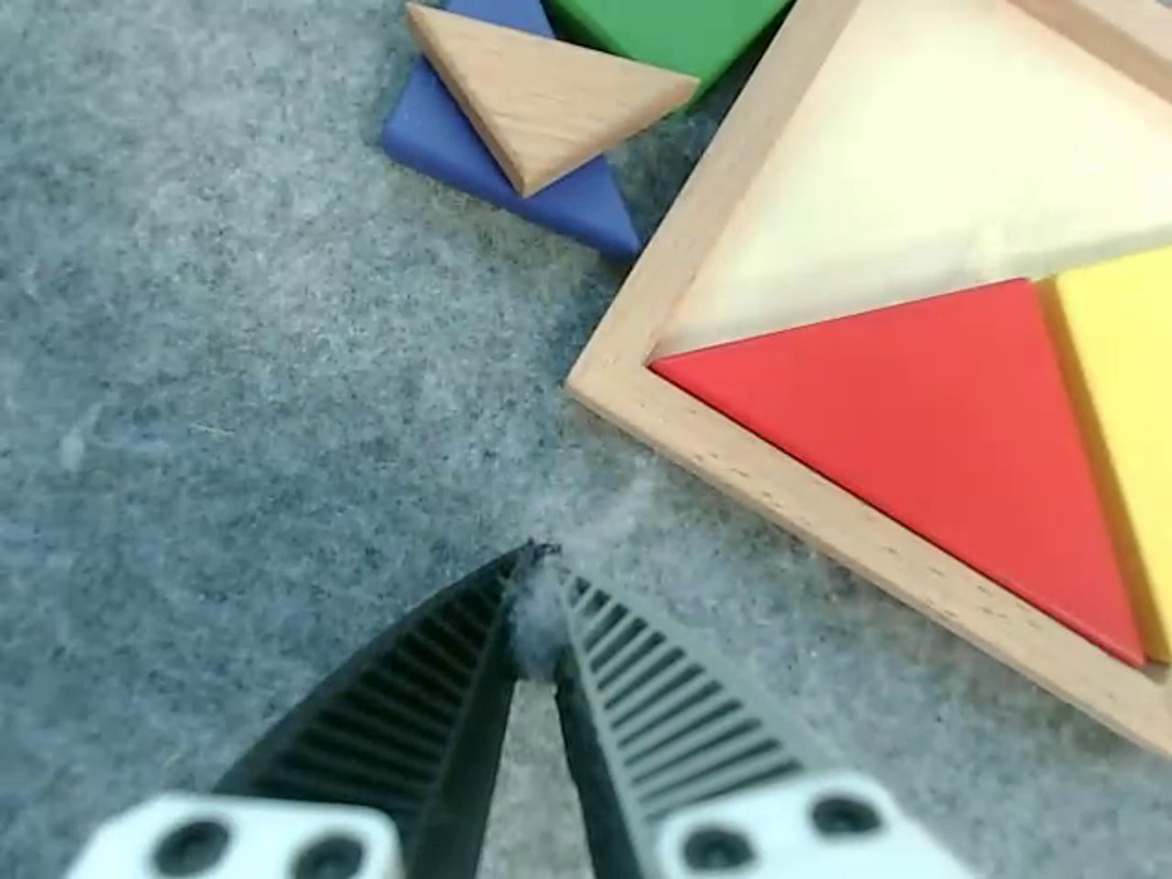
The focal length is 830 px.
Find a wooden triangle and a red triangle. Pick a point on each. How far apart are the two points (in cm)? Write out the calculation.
Wooden triangle: at (533, 94), depth ≈ 13.3 cm
Red triangle: at (934, 422), depth ≈ 13.9 cm
Offset in the image plane ≈ 8.5 cm
Depth offset = 13.9 − 13.3 = 0.6 cm
Distance = √(offset in the image plane² + depth offset²) = √(8.5² + 0.6²) = 8.5 cm
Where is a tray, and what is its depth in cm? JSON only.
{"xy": [733, 442], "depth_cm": 13.6}
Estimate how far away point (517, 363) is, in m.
0.14
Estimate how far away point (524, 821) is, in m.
0.13
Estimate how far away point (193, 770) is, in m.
0.13
